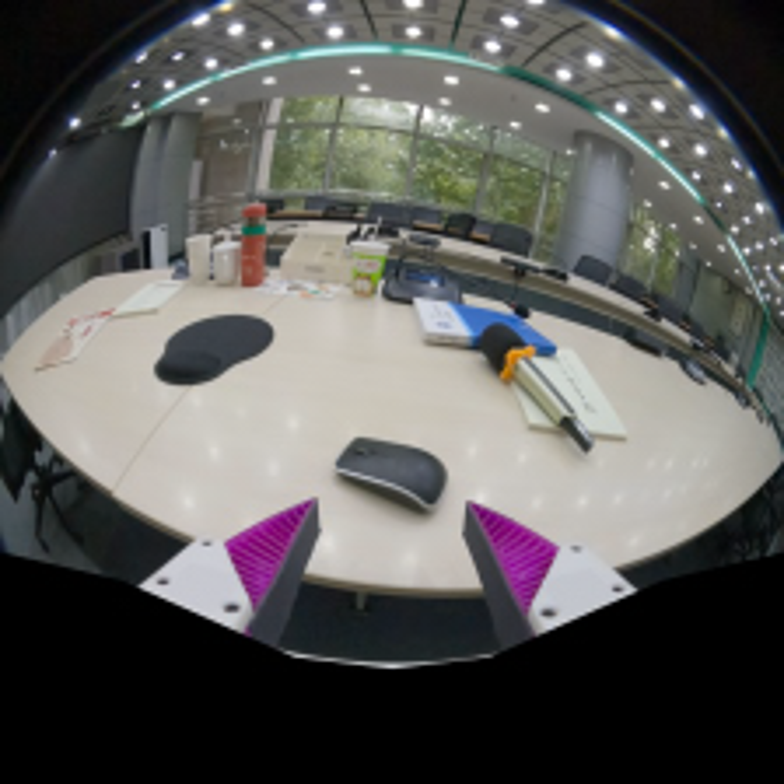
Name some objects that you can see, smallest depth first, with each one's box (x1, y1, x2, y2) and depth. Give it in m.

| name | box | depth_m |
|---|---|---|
| black computer mouse | [336, 438, 448, 511] | 0.270 |
| black mouse pad | [154, 315, 273, 385] | 0.437 |
| black microphone | [476, 322, 595, 452] | 0.473 |
| open notebook | [511, 346, 626, 441] | 0.549 |
| blue and white book | [413, 298, 556, 357] | 0.604 |
| open notebook | [112, 280, 182, 318] | 0.605 |
| red bottle | [242, 203, 266, 287] | 0.636 |
| white cup | [186, 234, 214, 284] | 0.649 |
| white cup | [214, 242, 242, 287] | 0.660 |
| black office chair | [322, 203, 360, 220] | 2.534 |
| black office chair | [364, 203, 410, 228] | 2.534 |
| black office chair | [444, 214, 476, 238] | 2.693 |
| black office chair | [490, 224, 532, 256] | 2.829 |
| black office chair | [574, 256, 612, 287] | 2.861 |
| black office chair | [609, 273, 651, 301] | 3.062 |
| black office chair | [304, 196, 329, 214] | 3.824 |

